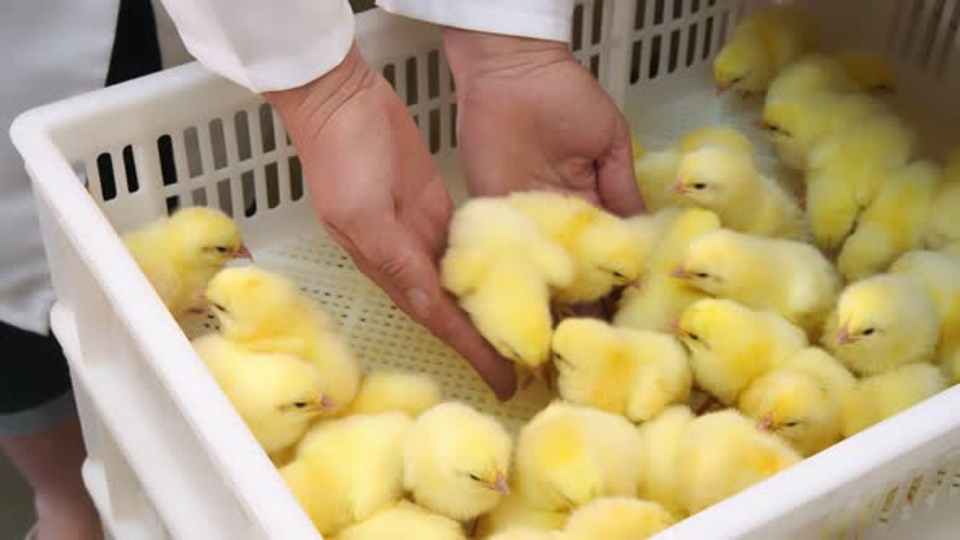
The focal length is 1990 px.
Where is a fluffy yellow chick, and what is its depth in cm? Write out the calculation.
Pixel: (763, 275)
Edge pixels: (687, 252), (835, 296)
Size in pixels = √((835 − 687)² + (296 − 252)²) = 154 px
Actual size ≈ 7.5 cm
Depth = focal length × actual size / size in pixels = 1990 × 7.5 / 154 = 96.9 cm
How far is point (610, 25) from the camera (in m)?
1.076
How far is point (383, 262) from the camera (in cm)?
93.8
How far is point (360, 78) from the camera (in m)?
0.947
